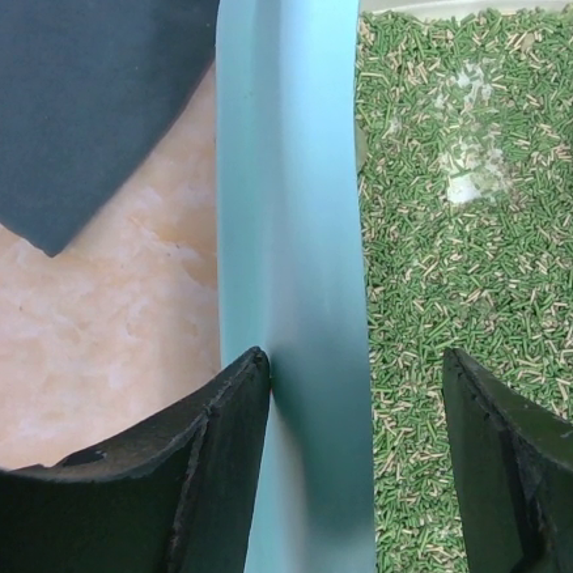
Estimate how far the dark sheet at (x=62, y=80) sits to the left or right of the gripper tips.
It's 0.136 m left.
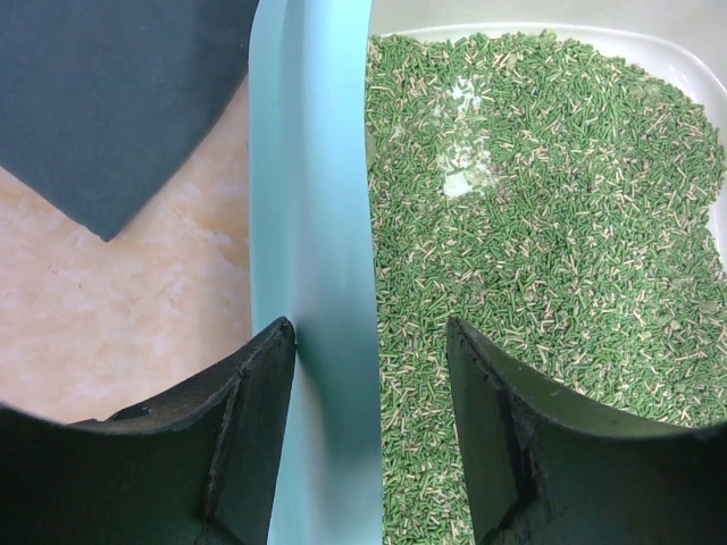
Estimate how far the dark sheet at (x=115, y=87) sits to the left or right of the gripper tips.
It's 0.139 m left.
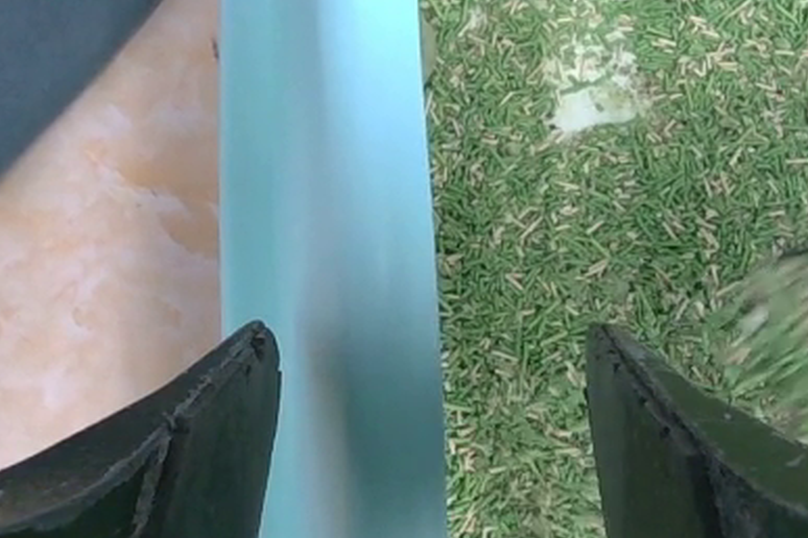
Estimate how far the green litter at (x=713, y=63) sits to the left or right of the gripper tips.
It's 0.103 m right.
